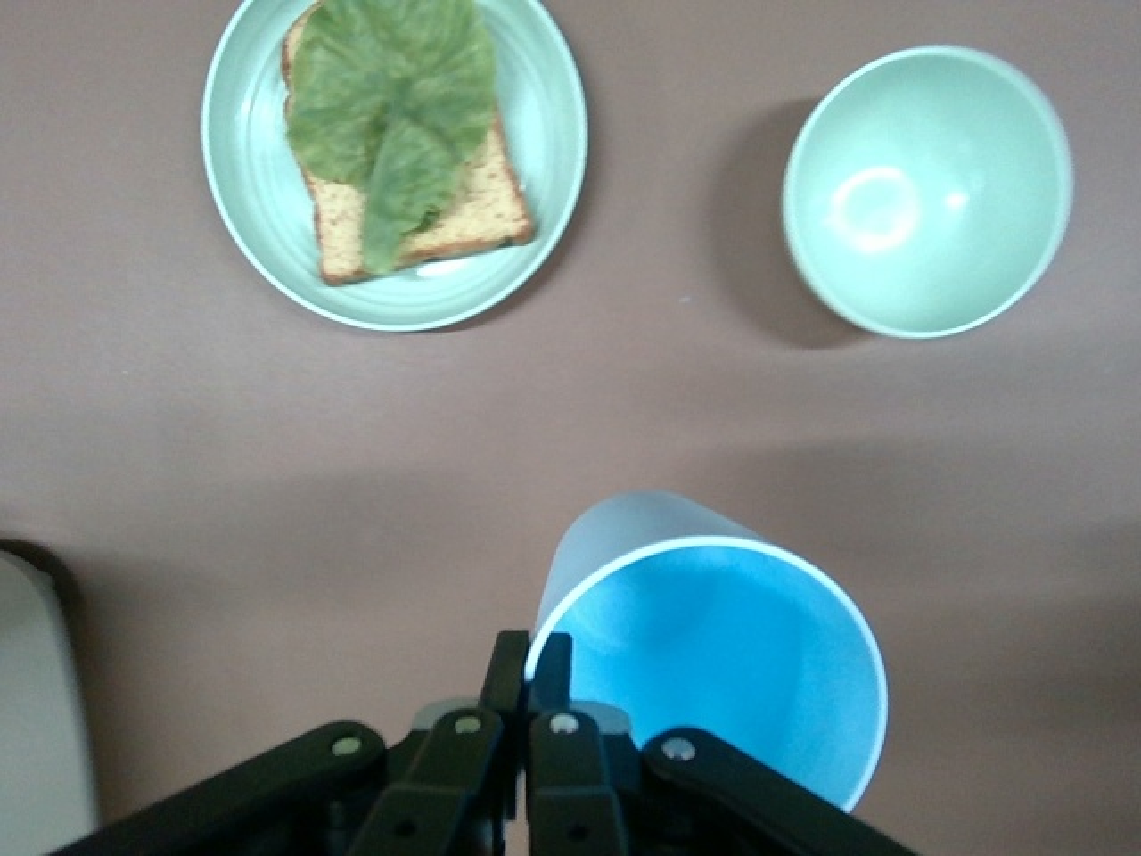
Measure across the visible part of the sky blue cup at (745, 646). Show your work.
Actual size ≈ 7.5 cm
Endpoints: (547, 585), (887, 691)
Apparent size = √((887 − 547)² + (691 − 585)²) = 356 px
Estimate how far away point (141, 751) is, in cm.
42.4
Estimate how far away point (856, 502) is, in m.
0.403
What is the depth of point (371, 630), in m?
0.414
